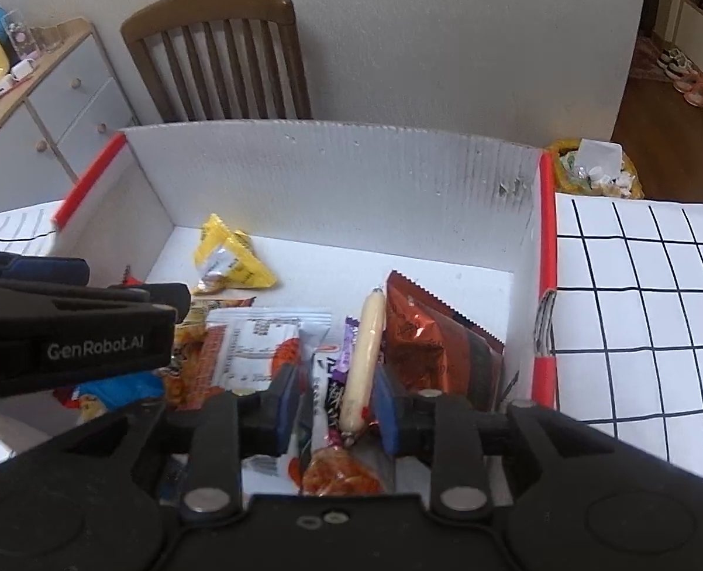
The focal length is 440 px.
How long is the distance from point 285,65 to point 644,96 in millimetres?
1902

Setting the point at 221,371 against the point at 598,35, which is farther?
the point at 598,35

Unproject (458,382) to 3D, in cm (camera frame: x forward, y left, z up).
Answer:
(19.3, -4.9, -4.5)

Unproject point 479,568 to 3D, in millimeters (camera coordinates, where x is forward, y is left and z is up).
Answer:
(45, -16, -36)

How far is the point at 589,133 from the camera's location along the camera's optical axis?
1.008 m

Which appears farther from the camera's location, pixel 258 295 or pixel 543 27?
pixel 543 27

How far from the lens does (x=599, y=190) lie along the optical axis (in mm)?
927

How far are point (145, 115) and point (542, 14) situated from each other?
1026 mm

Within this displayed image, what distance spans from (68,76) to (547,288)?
1013mm

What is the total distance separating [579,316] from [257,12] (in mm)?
781

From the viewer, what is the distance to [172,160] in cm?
28.1

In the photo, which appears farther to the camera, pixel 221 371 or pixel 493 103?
pixel 493 103

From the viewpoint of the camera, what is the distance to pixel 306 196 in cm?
28.1

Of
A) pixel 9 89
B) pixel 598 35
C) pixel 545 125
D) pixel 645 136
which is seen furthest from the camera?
pixel 645 136

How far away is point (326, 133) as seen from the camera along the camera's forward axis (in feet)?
0.771

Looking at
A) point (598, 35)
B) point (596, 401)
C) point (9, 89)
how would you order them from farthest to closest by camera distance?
point (598, 35), point (9, 89), point (596, 401)

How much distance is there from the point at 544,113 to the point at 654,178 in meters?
0.793

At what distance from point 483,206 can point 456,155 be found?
1.56 inches

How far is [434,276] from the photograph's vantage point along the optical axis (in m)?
0.295

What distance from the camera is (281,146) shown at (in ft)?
0.823

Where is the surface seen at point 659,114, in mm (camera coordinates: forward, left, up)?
(1576, -1480, 796)

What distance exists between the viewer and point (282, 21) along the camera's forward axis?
0.695m

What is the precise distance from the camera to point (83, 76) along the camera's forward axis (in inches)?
30.68
